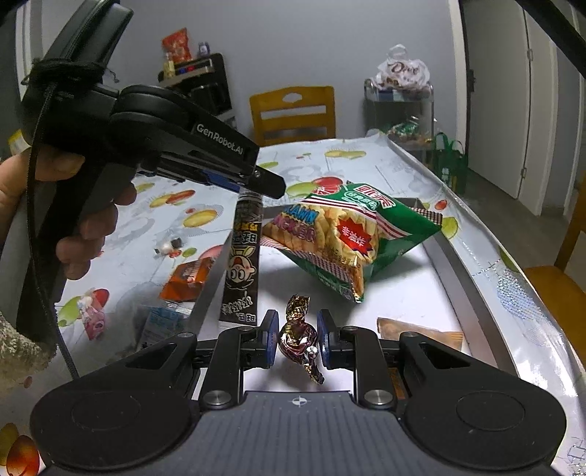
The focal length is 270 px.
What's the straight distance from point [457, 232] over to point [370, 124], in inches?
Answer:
51.9in
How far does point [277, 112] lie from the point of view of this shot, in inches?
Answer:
52.3in
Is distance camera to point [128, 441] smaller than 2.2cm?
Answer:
No
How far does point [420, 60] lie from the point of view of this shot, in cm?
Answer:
114.2cm
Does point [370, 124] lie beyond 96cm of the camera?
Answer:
Yes
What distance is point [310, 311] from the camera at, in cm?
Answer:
20.7cm
